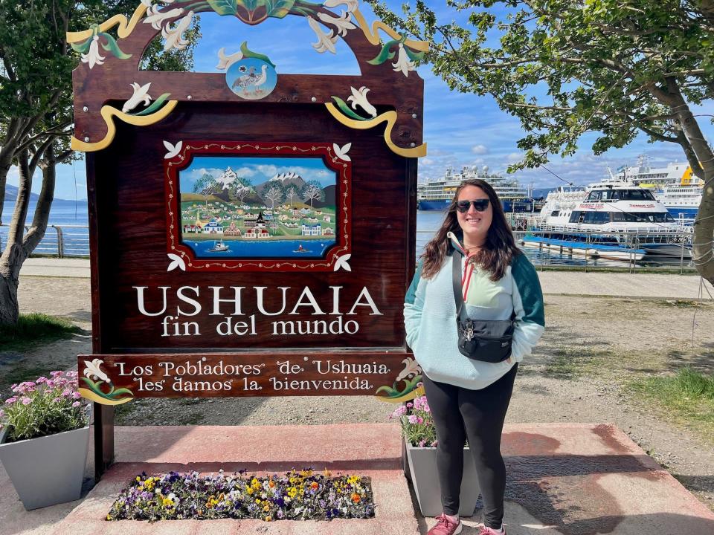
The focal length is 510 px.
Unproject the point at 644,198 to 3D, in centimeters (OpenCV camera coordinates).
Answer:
(1617, -391, 2891)

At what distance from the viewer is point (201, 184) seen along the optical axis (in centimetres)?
324

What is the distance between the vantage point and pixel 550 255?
1638 centimetres

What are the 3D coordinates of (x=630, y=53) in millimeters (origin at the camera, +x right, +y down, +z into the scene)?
(2717, -2133, 5109)

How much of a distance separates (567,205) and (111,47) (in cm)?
4534

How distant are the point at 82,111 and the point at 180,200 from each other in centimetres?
76

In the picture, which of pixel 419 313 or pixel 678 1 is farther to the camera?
pixel 678 1

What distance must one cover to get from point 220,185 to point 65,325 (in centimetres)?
598

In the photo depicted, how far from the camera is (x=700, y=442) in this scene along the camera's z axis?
4.14 m

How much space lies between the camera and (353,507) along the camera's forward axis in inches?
115

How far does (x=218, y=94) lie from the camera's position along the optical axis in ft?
10.2

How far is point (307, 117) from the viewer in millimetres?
3223

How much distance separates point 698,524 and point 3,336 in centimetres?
790

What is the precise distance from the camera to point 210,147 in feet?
10.5

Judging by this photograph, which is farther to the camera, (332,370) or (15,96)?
(15,96)

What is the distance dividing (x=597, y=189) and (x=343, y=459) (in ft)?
96.8

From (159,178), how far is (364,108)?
4.45 feet

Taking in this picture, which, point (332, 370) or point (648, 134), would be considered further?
point (648, 134)

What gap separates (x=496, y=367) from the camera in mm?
2422

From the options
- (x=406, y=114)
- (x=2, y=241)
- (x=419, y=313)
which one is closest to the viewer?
(x=419, y=313)

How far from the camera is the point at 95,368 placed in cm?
320

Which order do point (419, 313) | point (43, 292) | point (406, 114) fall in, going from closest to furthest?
point (419, 313), point (406, 114), point (43, 292)

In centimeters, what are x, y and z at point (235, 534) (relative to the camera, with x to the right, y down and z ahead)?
(-63, 138, 266)
